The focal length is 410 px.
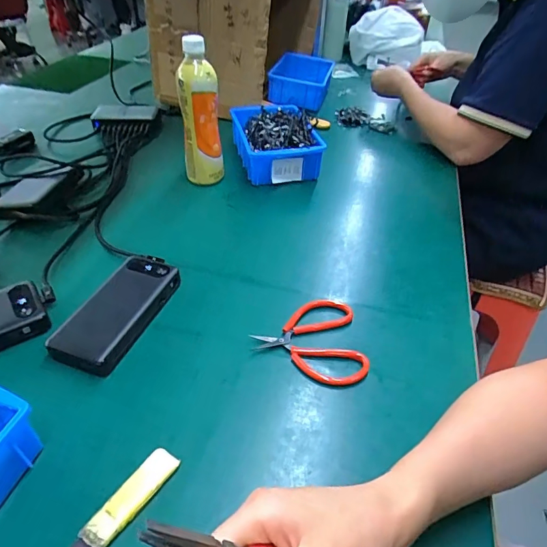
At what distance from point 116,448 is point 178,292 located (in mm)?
194

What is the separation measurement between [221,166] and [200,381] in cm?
40.5

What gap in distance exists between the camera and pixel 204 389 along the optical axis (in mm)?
412

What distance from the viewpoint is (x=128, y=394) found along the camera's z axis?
400 millimetres

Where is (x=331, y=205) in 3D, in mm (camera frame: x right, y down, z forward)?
(96, -112, 675)

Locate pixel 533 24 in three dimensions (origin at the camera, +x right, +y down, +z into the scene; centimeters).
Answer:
(36.1, -34.5, 57.0)

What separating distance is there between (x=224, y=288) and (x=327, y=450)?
23.7cm

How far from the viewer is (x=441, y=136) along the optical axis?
2.443 ft

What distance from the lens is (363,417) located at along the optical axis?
1.283 ft

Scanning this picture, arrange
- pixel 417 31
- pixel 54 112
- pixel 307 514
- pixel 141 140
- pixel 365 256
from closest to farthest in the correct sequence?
pixel 307 514 < pixel 365 256 < pixel 141 140 < pixel 54 112 < pixel 417 31

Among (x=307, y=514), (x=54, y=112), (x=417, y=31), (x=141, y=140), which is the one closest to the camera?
(x=307, y=514)

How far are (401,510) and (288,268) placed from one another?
346mm

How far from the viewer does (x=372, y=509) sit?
23.8 centimetres

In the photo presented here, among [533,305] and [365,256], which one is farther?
[533,305]

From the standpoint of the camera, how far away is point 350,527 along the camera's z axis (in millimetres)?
224

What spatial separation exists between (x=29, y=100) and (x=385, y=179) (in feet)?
3.00

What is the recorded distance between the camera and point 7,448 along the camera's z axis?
31.7 cm

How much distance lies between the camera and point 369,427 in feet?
1.26

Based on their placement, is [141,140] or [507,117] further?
[141,140]

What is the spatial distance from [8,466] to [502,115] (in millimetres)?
807

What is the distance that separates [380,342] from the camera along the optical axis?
1.497 feet

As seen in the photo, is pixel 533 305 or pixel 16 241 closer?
pixel 16 241

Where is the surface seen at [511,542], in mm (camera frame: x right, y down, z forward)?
(266, 301, 460)
